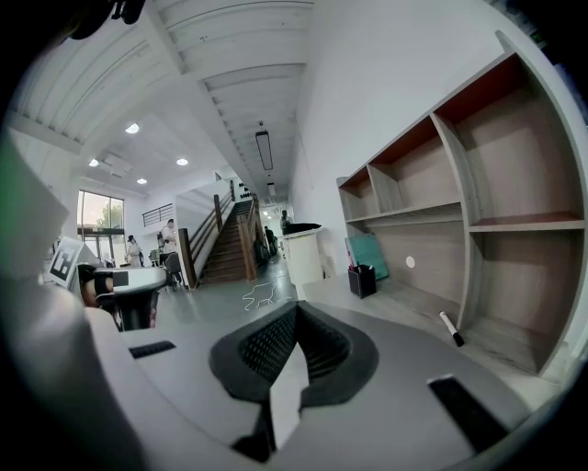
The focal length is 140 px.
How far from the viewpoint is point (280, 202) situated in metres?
4.582

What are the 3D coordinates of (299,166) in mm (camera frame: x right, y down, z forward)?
(33, -1200, 2275)

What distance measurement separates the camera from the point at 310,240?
1.235 m

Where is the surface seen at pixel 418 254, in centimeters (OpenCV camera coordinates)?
(47.5, 7.7, 44.6)

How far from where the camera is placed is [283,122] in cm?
192.4

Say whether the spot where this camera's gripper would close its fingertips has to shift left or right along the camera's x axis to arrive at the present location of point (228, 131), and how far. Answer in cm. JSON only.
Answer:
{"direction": "left", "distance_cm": 111.3}

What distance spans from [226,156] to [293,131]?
1350 mm

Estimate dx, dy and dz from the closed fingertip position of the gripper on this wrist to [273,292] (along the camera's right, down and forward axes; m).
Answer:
(-0.342, 0.753, 1.757)

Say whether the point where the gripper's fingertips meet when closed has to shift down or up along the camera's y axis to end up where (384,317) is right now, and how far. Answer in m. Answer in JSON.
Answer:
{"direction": "down", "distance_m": 0.219}

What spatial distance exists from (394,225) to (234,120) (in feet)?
7.923

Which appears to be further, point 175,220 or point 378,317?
point 175,220

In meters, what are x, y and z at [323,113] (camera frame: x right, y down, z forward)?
(0.217, -1.024, 0.945)

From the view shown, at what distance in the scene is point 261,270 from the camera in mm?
3161

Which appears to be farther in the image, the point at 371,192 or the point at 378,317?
the point at 371,192

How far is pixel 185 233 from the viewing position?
8.132 feet

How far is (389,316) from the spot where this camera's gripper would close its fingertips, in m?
0.458

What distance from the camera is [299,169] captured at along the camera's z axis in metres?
2.422

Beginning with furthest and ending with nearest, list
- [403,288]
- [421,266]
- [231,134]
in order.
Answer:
1. [231,134]
2. [403,288]
3. [421,266]

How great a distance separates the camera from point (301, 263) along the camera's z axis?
48.01 inches

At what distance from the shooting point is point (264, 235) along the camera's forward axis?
437.1cm

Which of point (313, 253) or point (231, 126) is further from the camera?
point (231, 126)

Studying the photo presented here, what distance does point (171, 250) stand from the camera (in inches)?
104.66

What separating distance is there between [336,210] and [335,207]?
3.2cm

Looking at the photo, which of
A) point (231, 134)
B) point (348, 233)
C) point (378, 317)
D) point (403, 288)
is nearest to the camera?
point (378, 317)

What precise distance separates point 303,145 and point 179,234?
9.595 ft

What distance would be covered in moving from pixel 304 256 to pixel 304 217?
1.606m

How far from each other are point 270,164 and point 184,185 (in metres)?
3.058
